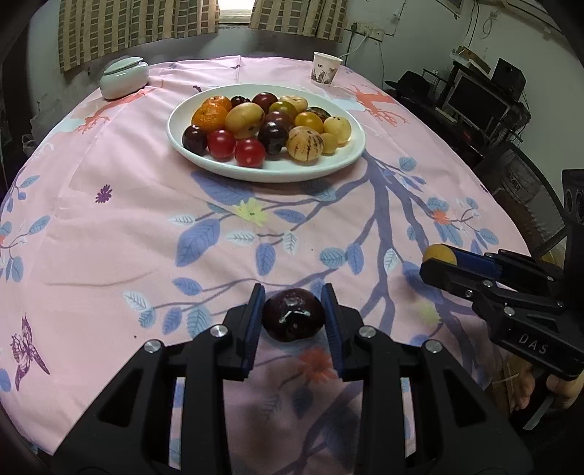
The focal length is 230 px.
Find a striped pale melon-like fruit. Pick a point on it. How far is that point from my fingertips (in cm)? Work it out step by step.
Where the fingertips would meet: at (292, 290), depth ≈ 13.1 cm
Striped pale melon-like fruit: at (305, 144), depth ≈ 21.8 cm
Ahead = object depth - fingertip depth = 21.8 - 13.1 = 8.7 cm
Right of the fingertips ≈ 1.3 cm
Down from the fingertips ≈ -12.5 cm
Straight-line distance = √(ahead² + right² + down²) = √(8.7² + 1.3² + (-12.5)²) = 15.3 cm
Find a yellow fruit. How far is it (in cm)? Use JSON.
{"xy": [437, 251], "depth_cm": 13.8}
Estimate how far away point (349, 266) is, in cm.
18.0
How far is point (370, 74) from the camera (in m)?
1.083
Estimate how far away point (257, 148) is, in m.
0.208
